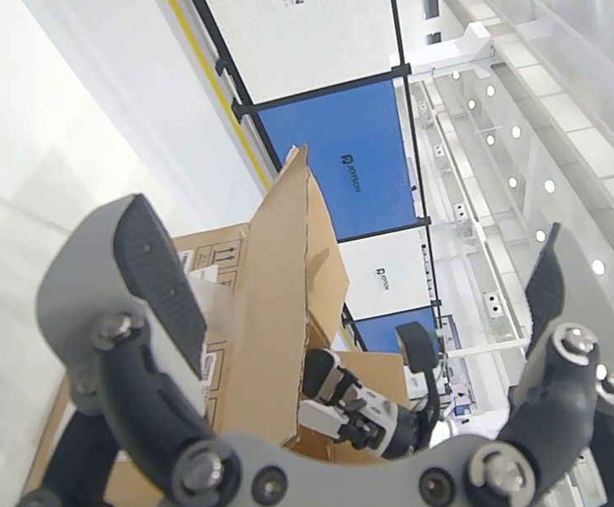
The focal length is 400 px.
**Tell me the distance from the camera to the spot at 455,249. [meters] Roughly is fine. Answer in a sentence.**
The range from the camera to the spot at 455,249 is 6.8 metres.

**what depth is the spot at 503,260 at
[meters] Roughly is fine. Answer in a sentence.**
From the lens, the spot at 503,260 is about 6.9 metres away.

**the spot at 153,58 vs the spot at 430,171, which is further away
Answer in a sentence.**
Comparing the spot at 153,58 with the spot at 430,171, the object at greater depth is the spot at 430,171.

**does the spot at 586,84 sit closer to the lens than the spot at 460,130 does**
yes

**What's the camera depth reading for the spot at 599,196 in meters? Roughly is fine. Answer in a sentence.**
The distance between the lens and the spot at 599,196 is 5.3 metres.

